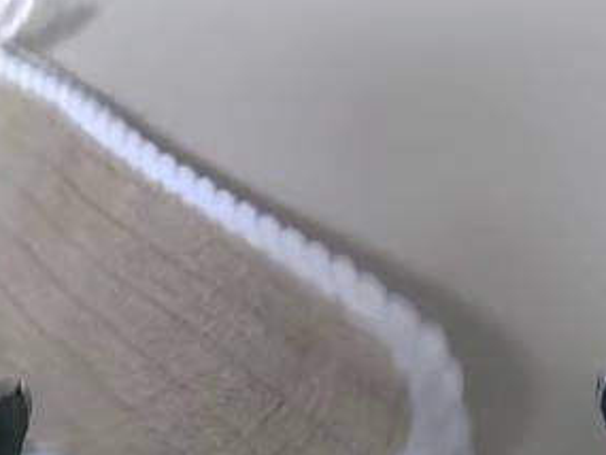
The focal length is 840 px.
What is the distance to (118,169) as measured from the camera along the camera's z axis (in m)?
0.25

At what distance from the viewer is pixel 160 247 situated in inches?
8.67

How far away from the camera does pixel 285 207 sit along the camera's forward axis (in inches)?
8.41

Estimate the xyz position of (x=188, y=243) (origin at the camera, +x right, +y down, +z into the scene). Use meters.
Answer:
(-0.030, 0.004, 0.217)

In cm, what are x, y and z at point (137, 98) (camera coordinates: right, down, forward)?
(-5.2, -4.0, 26.7)

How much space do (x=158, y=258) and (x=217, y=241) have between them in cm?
1.7

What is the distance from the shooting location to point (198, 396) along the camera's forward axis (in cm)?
18.8

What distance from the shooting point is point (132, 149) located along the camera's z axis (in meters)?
0.25

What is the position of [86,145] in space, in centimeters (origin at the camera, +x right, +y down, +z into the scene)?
(-6.7, -2.5, 25.9)

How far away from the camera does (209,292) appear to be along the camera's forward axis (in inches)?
8.03

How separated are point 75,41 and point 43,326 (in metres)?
0.12

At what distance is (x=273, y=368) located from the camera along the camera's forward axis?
0.606 feet

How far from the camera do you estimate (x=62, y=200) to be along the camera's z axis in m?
0.25

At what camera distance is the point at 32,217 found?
24.9cm
